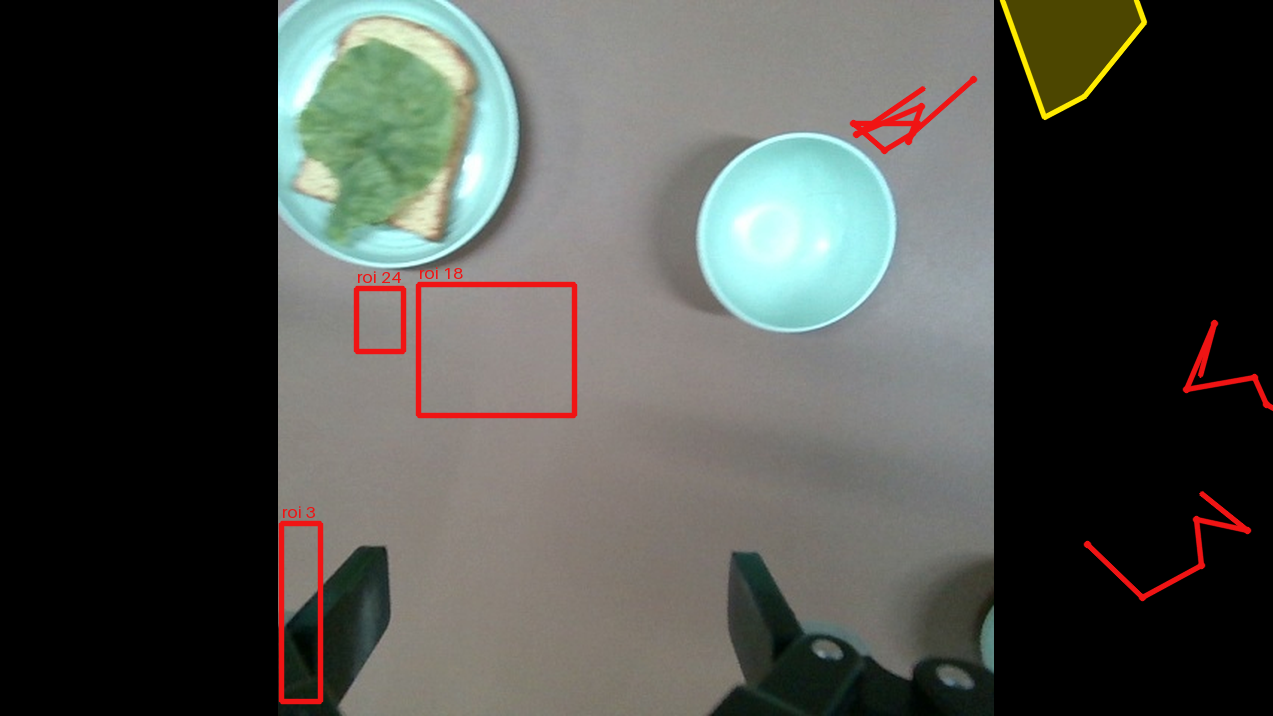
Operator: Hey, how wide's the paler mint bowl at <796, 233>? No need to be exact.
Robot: 0.14 metres.
